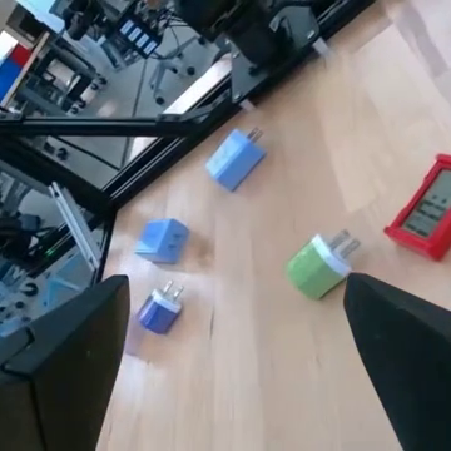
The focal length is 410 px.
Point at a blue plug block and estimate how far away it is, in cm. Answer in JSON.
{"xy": [232, 163], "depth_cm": 42.6}
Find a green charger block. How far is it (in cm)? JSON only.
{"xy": [318, 268], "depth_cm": 27.4}
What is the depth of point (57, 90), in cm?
520.2
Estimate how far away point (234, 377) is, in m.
0.31
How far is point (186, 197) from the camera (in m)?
0.52
